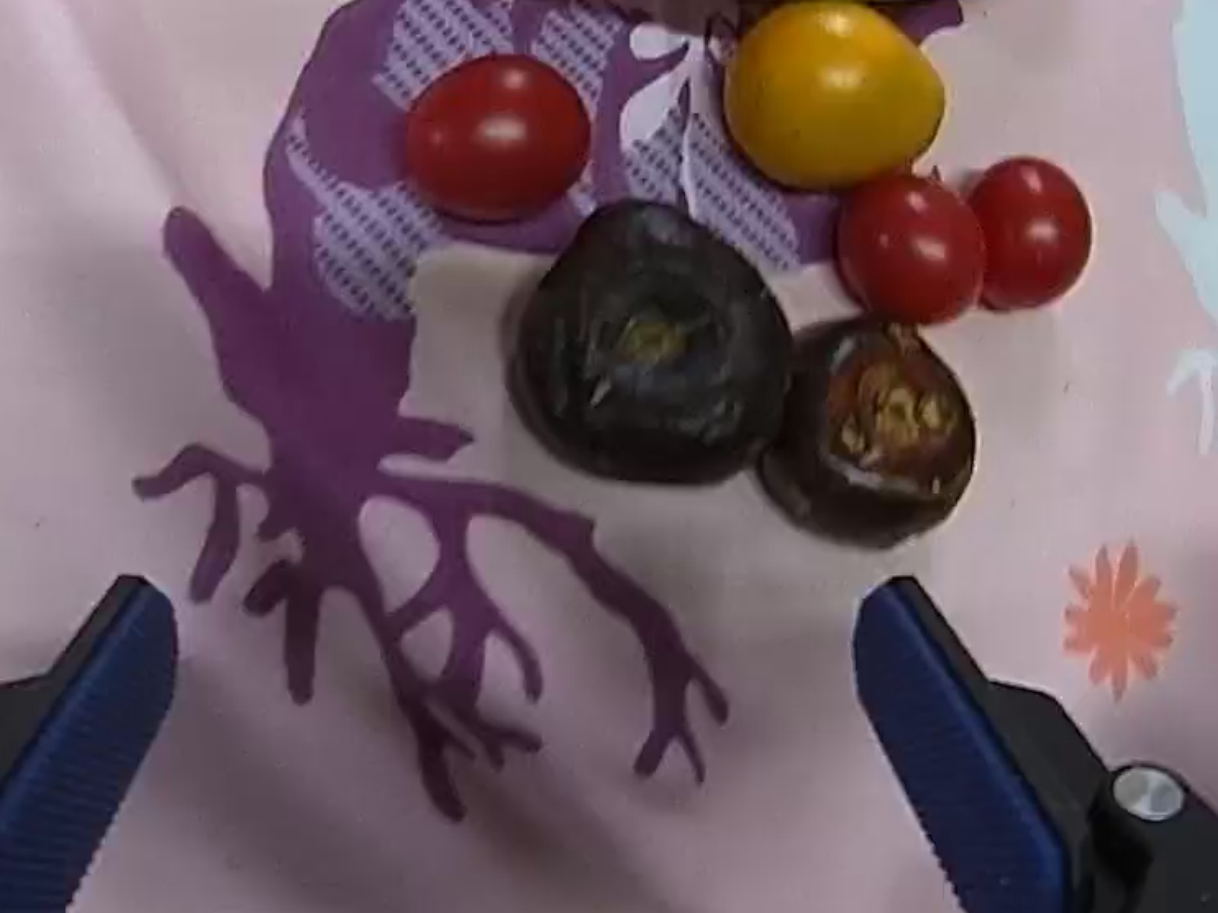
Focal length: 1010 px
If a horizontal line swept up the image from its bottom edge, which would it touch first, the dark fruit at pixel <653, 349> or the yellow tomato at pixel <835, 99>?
the dark fruit
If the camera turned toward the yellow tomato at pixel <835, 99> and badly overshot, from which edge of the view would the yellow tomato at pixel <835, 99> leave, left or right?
left
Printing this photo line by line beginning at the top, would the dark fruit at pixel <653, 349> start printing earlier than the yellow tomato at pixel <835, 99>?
no
